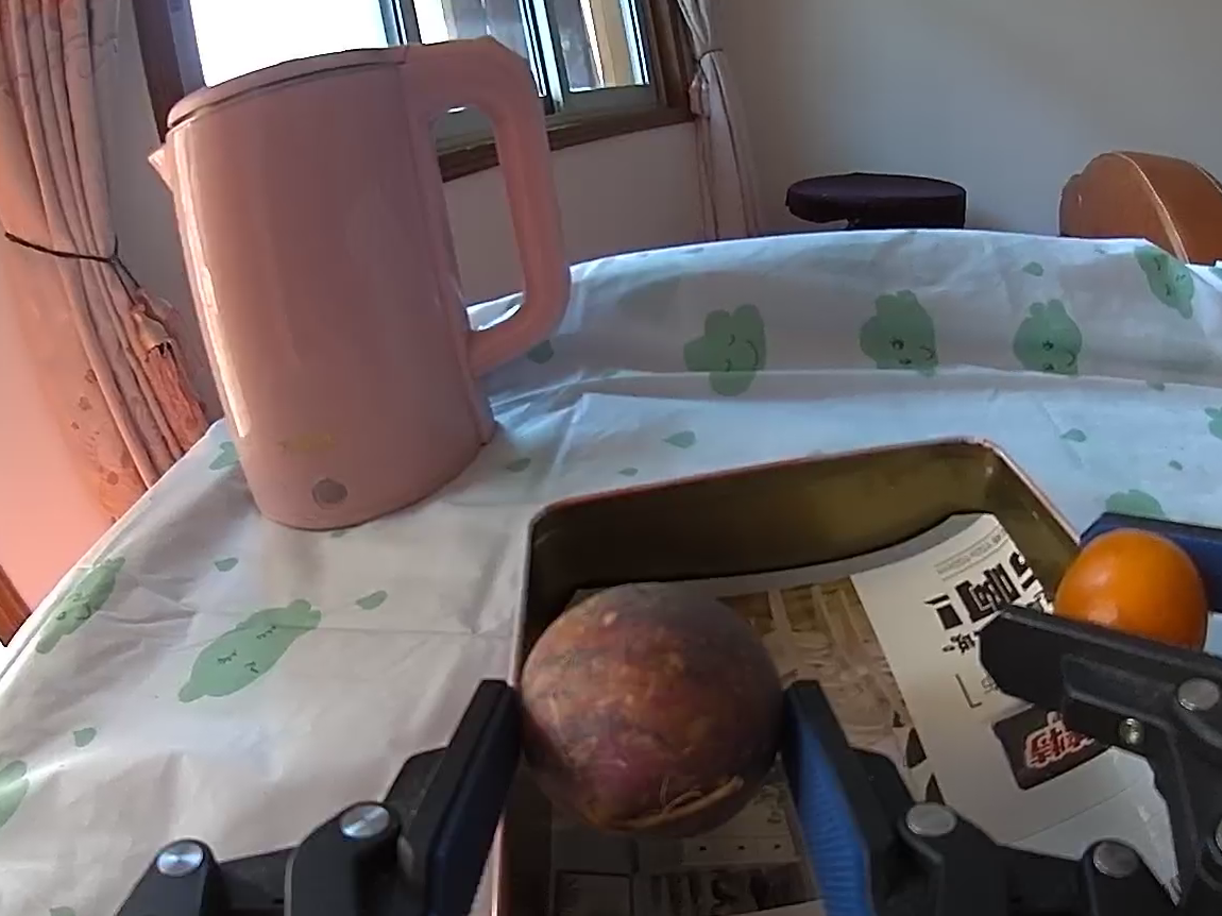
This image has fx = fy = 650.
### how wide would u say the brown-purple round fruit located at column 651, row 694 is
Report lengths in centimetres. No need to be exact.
4 centimetres.

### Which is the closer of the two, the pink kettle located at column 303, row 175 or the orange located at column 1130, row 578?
The orange.

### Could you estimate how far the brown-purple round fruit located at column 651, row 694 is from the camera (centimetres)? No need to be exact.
10 centimetres.

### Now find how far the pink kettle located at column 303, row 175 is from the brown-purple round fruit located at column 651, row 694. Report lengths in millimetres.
246 millimetres.

